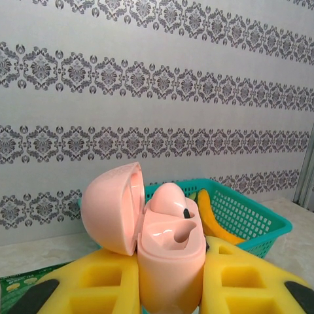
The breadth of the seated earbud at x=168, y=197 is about 1.2 centimetres.
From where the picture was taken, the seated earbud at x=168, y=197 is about 9.5 centimetres away.
